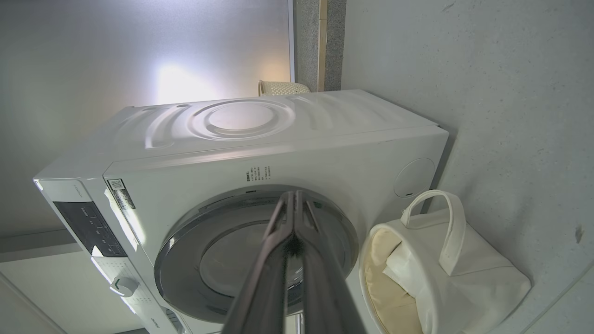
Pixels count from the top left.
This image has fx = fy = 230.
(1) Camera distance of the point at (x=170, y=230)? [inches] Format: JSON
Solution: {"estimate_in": 18.3}
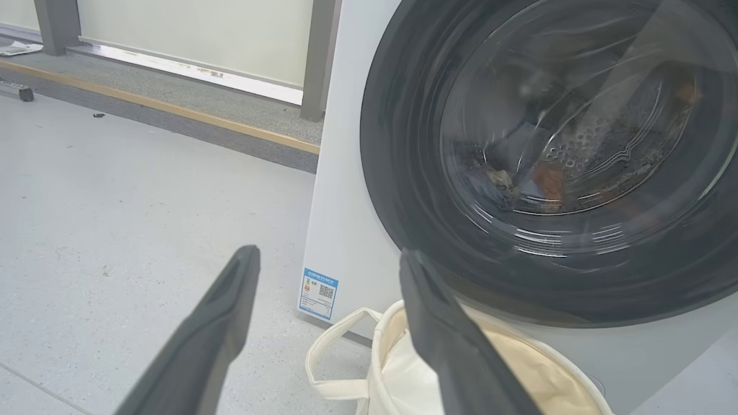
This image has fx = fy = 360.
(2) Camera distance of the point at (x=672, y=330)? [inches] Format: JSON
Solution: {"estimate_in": 19.5}
